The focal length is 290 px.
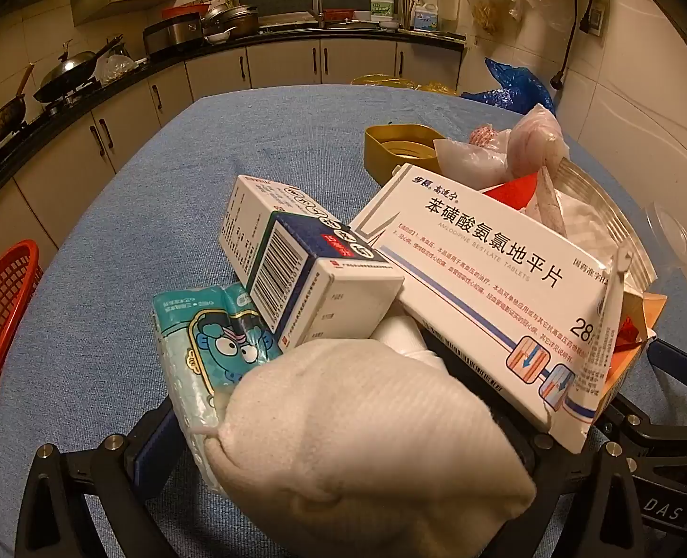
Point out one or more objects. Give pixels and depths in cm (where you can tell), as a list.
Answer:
- tissue pack [208, 349]: 8.3 cm
- metal tin [614, 216]
- large white tablet box [487, 287]
- gold lid [397, 145]: 19.8 cm
- small medicine box [302, 264]
- cream sock [354, 452]: 4.8 cm

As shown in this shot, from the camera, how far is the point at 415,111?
0.28 meters

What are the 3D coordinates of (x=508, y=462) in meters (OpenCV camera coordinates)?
(0.037, 0.039, 0.046)

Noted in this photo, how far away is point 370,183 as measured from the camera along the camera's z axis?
0.19 m

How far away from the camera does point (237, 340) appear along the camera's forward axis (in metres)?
0.09

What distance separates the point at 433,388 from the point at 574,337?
54 mm

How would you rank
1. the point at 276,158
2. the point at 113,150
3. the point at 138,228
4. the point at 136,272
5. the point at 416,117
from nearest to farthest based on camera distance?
the point at 136,272 < the point at 138,228 < the point at 276,158 < the point at 416,117 < the point at 113,150

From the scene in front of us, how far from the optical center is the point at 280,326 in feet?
0.28

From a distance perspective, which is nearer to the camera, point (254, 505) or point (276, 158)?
point (254, 505)

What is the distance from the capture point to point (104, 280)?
13.0cm

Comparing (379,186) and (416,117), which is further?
(416,117)

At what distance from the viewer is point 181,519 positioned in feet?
0.21

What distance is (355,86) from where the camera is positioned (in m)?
0.34

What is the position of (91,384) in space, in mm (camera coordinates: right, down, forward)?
(-120, 49, 92)

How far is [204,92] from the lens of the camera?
123.0cm

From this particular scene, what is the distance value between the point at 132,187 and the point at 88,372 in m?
0.17

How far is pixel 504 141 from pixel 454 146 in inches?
1.35
